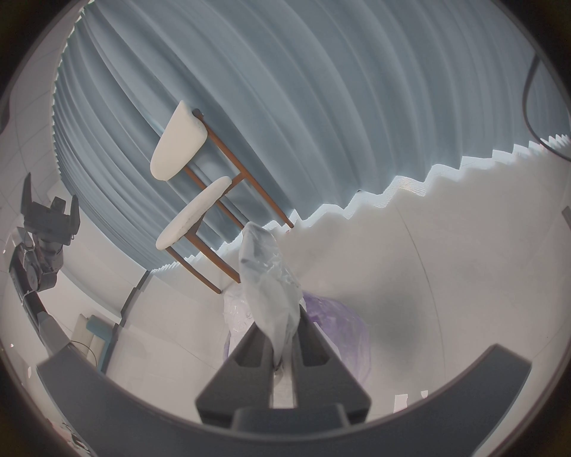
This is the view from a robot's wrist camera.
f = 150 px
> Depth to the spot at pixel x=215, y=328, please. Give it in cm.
approximately 63.3 centimeters
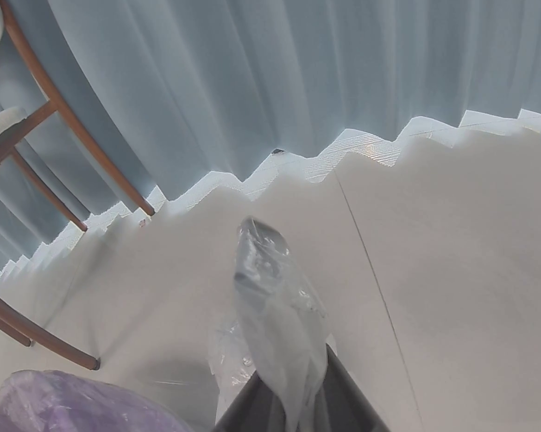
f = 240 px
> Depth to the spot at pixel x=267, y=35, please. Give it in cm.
approximately 37.9 centimeters
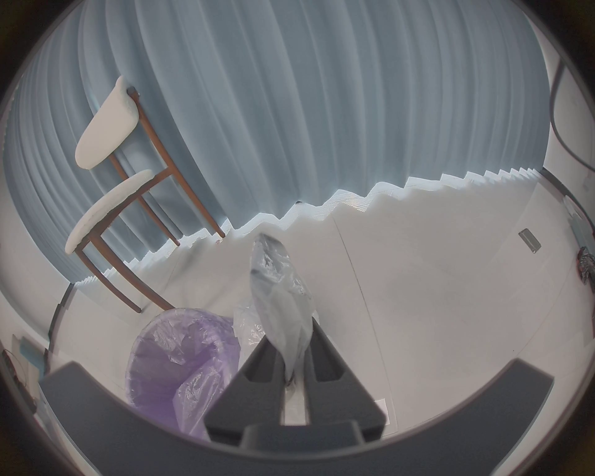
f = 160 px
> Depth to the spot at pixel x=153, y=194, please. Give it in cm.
approximately 60.3 centimeters
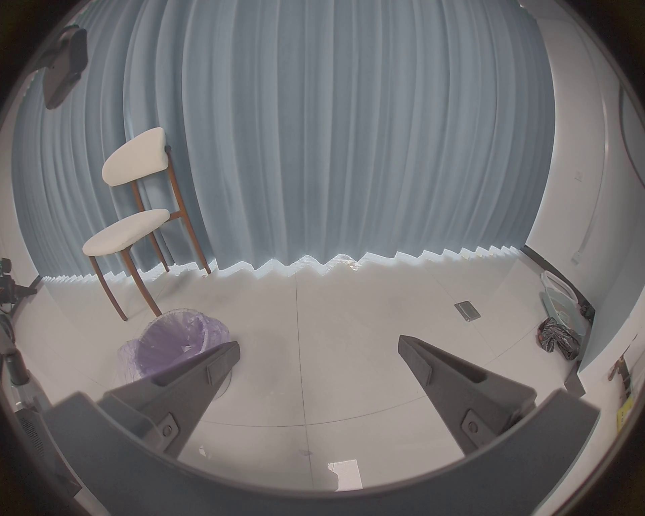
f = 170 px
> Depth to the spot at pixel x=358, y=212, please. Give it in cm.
approximately 85.2 centimeters
